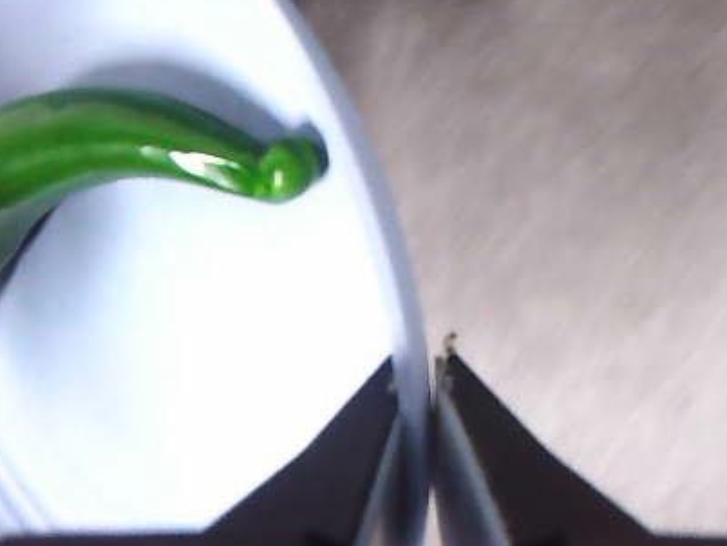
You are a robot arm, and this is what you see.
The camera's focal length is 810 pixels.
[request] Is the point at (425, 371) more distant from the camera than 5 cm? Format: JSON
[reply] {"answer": true}
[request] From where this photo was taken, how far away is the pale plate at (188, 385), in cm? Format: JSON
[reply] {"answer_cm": 18.2}
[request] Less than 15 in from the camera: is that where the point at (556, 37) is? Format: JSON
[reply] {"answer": true}
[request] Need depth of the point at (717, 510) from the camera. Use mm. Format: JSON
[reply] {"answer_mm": 231}
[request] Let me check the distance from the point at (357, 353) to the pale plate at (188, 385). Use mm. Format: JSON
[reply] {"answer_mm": 52}
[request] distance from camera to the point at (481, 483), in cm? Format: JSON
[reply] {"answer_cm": 9.0}
